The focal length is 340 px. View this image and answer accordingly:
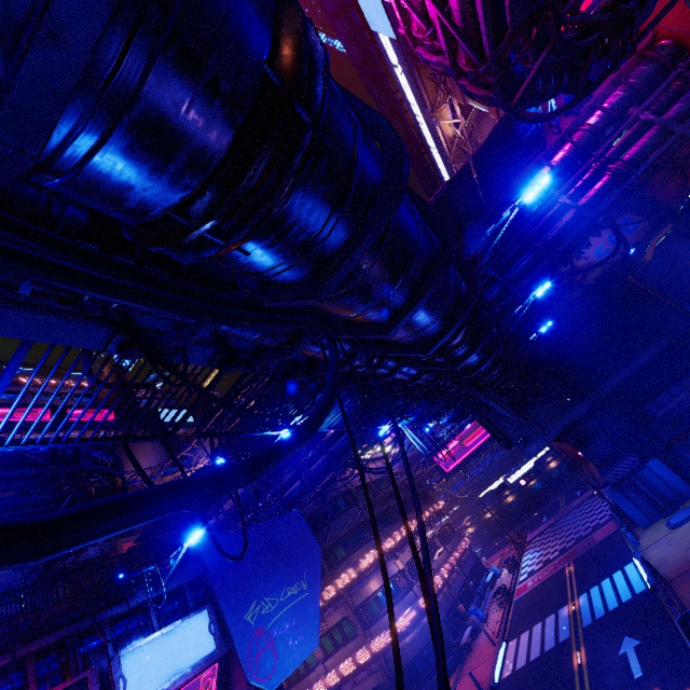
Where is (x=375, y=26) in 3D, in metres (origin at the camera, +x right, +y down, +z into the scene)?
(2.89, -29.95, 32.44)

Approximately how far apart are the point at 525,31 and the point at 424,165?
46174 millimetres

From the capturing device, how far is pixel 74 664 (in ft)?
33.8

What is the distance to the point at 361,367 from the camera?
6.91 m

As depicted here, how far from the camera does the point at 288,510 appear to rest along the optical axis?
23.5 meters

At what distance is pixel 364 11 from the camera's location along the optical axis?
3172 centimetres

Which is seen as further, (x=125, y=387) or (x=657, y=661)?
(x=657, y=661)

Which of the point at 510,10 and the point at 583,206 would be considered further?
the point at 583,206

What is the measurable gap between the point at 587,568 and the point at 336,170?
3283 centimetres

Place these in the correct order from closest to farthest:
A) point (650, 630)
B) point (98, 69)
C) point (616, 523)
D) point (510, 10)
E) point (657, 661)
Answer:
point (98, 69) → point (510, 10) → point (657, 661) → point (650, 630) → point (616, 523)

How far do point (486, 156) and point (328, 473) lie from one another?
66.4ft

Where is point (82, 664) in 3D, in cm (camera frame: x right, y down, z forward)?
(-806, 982, 1059)

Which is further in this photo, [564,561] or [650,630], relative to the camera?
[564,561]

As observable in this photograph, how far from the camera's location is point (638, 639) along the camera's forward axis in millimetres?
14977

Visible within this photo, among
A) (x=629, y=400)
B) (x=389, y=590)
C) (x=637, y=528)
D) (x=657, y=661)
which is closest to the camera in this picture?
(x=389, y=590)

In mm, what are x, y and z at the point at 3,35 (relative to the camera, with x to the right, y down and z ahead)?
(-1175, -1067, 1188)

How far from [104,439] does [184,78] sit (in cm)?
615

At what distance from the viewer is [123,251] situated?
2824 millimetres

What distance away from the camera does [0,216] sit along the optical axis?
5.59 feet

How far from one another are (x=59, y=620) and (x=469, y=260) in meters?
23.2

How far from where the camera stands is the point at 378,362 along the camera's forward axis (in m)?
7.09

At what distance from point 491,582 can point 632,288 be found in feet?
103

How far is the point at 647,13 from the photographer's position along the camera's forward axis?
12703 millimetres
